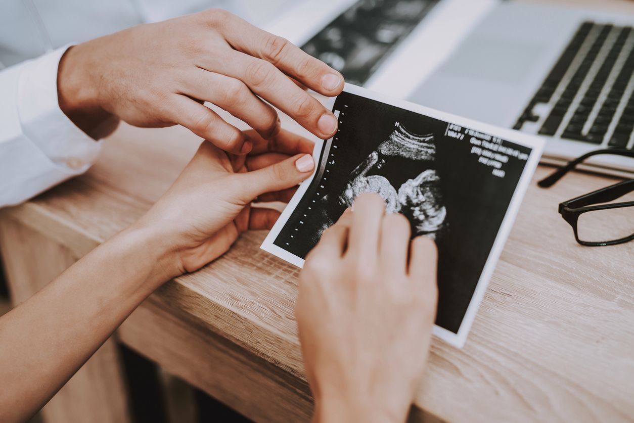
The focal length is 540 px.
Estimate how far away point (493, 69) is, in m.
0.430
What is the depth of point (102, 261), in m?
0.289
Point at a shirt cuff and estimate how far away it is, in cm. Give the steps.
Position in the image: (52, 116)
Opposite edges: (28, 62), (77, 174)
Span in pixels = sqrt((77 - 28)^2 + (174 - 62)^2) = 122 px
Physical span: about 8.0 cm
Distance from the camera = focal length * physical span / span in pixels = 540 * 8.0 / 122 = 35.4 cm
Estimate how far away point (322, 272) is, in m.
0.234
